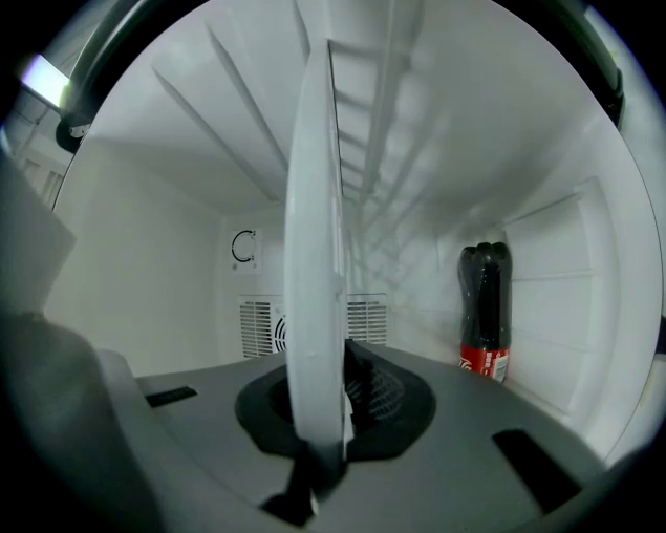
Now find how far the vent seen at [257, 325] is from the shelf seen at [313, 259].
Roughly 0.173 m
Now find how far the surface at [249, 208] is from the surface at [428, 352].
Roughly 0.291 m
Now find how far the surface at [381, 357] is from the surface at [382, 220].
Roughly 0.154 m
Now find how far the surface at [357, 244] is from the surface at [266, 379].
Roughly 0.158 m
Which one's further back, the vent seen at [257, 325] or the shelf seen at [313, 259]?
The vent
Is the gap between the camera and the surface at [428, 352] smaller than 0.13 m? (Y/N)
N
